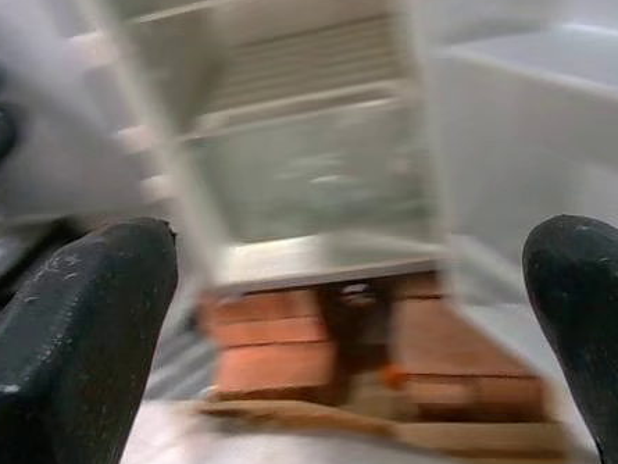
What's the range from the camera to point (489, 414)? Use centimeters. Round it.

about 85 centimeters

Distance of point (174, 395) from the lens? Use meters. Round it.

about 1.09 meters

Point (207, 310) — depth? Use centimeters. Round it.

about 102 centimeters

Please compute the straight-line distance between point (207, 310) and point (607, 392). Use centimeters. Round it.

about 97 centimeters

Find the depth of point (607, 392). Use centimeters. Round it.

about 8 centimeters

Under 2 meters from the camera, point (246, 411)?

yep

